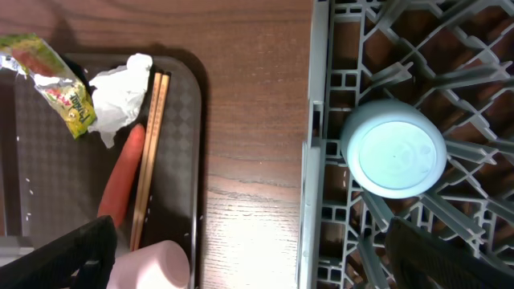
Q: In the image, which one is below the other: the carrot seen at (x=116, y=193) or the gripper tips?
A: the gripper tips
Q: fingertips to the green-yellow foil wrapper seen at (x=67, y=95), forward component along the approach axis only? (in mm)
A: 247mm
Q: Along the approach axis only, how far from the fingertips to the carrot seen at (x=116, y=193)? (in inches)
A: 7.2in
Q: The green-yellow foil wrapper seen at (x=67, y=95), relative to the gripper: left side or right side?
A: left
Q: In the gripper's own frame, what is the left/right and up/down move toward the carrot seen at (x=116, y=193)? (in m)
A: left 0.165m / down 0.112m
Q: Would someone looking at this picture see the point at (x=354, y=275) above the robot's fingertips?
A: no
